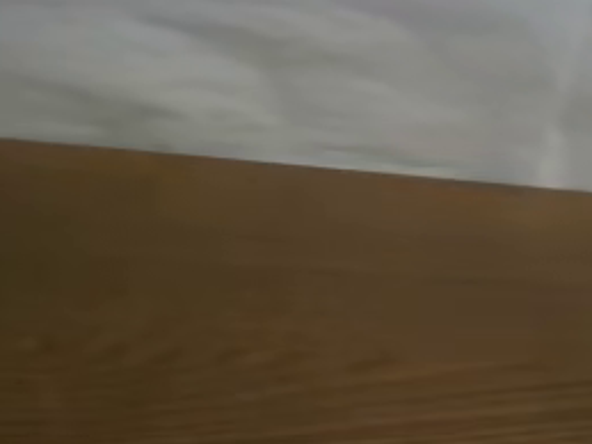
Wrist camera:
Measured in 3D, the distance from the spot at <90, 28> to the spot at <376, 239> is 27.3 cm.
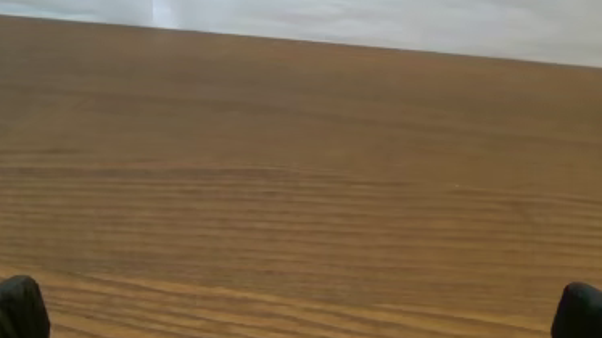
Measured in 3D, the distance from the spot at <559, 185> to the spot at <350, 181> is 16.8 cm.
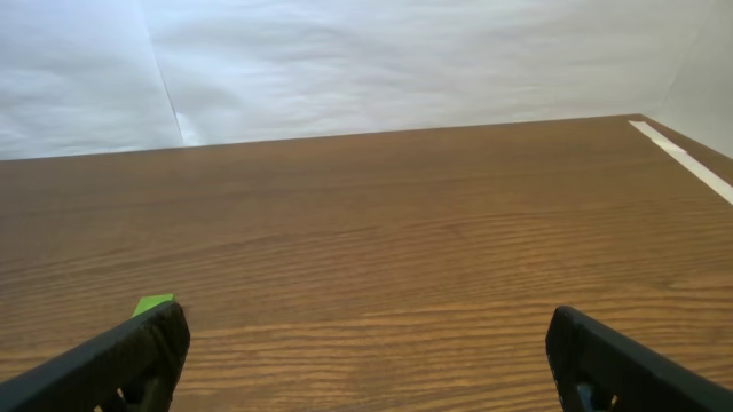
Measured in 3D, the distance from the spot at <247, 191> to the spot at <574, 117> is 56.2 cm.
